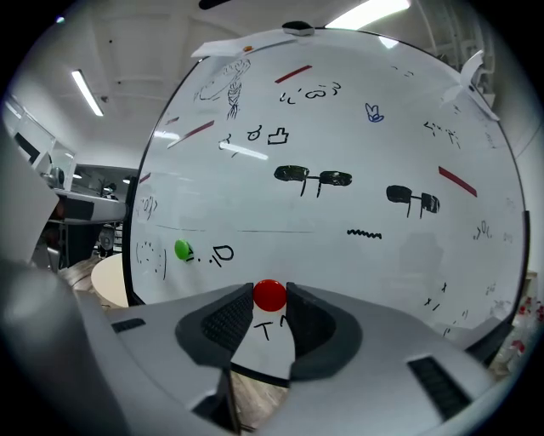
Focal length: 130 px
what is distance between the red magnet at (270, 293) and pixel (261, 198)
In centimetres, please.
about 9.4 cm
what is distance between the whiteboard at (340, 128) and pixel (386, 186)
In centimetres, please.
about 8.3 cm
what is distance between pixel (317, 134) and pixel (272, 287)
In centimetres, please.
about 16.6 cm
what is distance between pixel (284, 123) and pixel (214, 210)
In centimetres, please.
about 14.2 cm
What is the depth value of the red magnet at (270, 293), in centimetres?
about 10.3 cm
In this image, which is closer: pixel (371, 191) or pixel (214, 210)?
pixel (371, 191)
